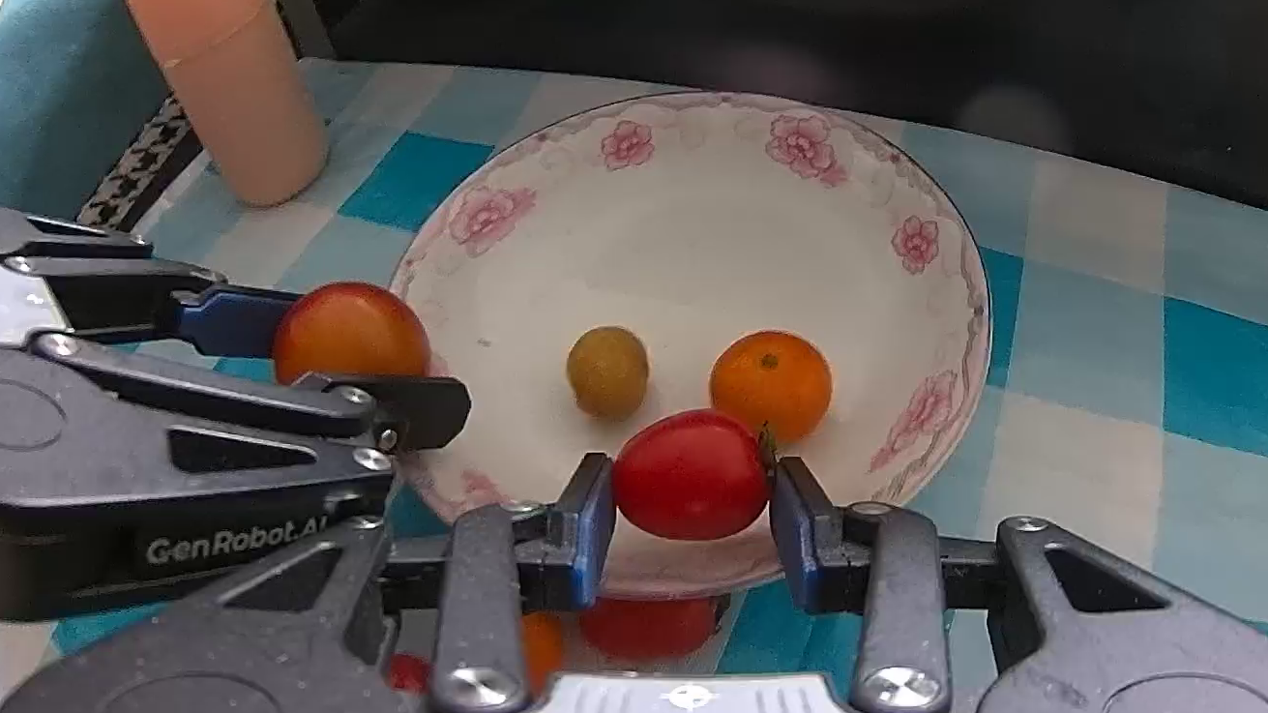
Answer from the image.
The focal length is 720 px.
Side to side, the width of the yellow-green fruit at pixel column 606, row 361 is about 2.3 centimetres.
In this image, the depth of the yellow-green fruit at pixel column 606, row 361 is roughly 20.1 centimetres.
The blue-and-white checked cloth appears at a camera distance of 19.9 centimetres.
